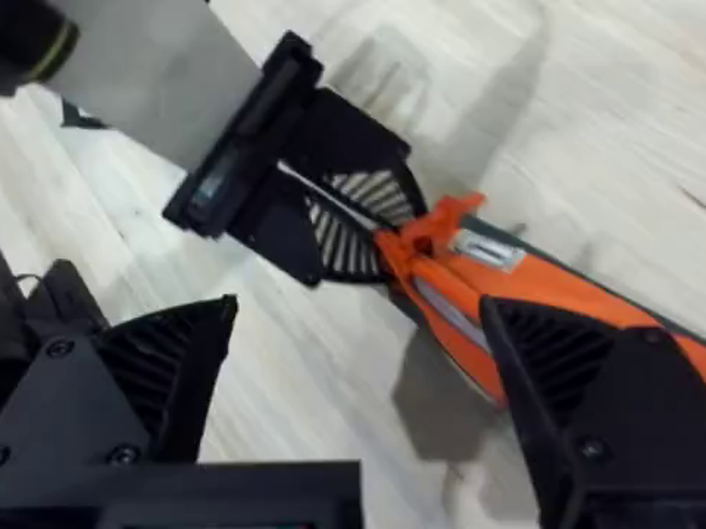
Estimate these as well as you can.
Of the two, the point at 136,206 and the point at 272,396, which one is farther back? Use a full sentence.
Answer:
Of the point at 136,206 and the point at 272,396, the camera is farther from the point at 136,206.
How distant is the point at 108,219 from the point at 111,470? Use a full sentence.
Answer:
Measured point to point, the point at 111,470 and the point at 108,219 are 17.7 inches apart.
I'd like to know the distance between the point at 136,206 and the point at 272,396. Use a full sentence.
Answer:
Measured in 3D, the distance from the point at 136,206 to the point at 272,396 is 8.8 inches.
Which one is more distant from the lens: the point at 436,428 or the point at 111,470? Use a full sentence.
Answer:
Of the point at 436,428 and the point at 111,470, the more distant from the viewpoint is the point at 436,428.
Straight-line distance, the point at 55,484 to the point at 436,428? Use a full sentence.
Answer:
A string stretched from the point at 55,484 to the point at 436,428 would measure 10.9 inches.
Who's closer to the camera, the point at 108,219 or the point at 278,213? Use a full sentence.
Answer:
Between the point at 108,219 and the point at 278,213, the one more in the foreground is the point at 278,213.
What depth would a depth sensor at the camera report for the point at 55,484? Use a full sentence.
Answer:
The depth of the point at 55,484 is 4.0 inches.
